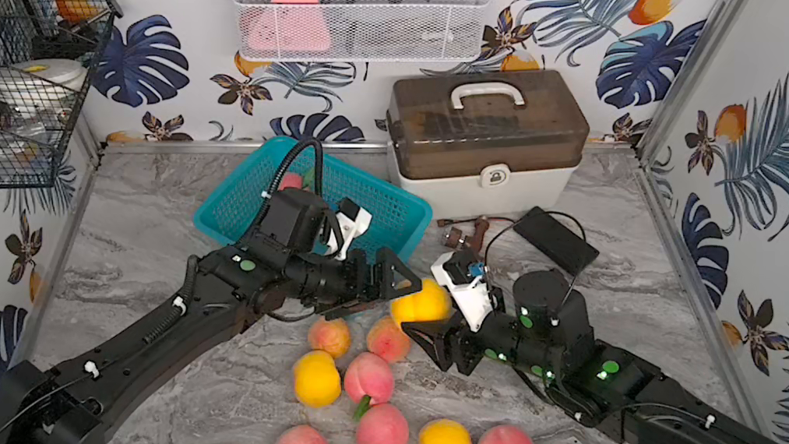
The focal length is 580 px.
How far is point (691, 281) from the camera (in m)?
1.078
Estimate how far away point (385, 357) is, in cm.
88.4
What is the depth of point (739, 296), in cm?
98.6
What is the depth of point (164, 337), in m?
0.509
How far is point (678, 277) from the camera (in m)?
1.065
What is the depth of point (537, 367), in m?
0.637
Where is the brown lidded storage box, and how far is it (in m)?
(463, 142), 0.950 m
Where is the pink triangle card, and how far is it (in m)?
(287, 33), 0.904 m
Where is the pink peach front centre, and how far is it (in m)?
(382, 430), 0.806 m
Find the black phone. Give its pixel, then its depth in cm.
(572, 254), 106.0 cm
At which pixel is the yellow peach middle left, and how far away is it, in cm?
(318, 382), 85.8 cm
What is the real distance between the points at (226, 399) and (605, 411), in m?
0.557
